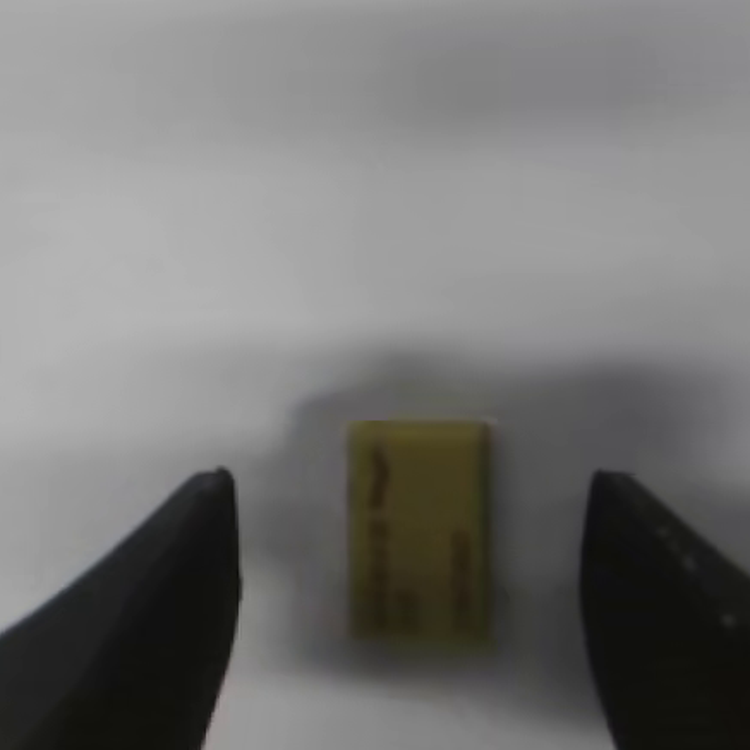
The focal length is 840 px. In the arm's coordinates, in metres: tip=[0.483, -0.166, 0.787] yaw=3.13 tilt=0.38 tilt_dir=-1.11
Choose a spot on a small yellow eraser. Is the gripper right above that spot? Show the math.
Small yellow eraser: at (419, 526)
Where the gripper would land: (415, 509)
Error right in the picture ≈ 0.000 m
Error up in the picture ≈ -0.002 m
Picture right, in the arm's axes = (cos(yaw), sin(yaw)) = (cos(3.13), sin(3.13)) = (-1.000, 0.012)
Picture up, in the arm's axes = (-sin(yaw), cos(yaw)) = (-0.012, -1.000)
Move = error right × picture right + error up × picture up = 0.000 × (-1.000, 0.012) + (-0.002) × (-0.012, -1.000) = (0.000, 0.002) m
New position = tip + move = (0.483, -0.166) + (0.000, 0.002) = (0.483, -0.164) m
Length of the move = √(0.000² + 0.002²) = 0.002 m
Lined up (within 0.02 m)? 0.002 < 0.02, so yes
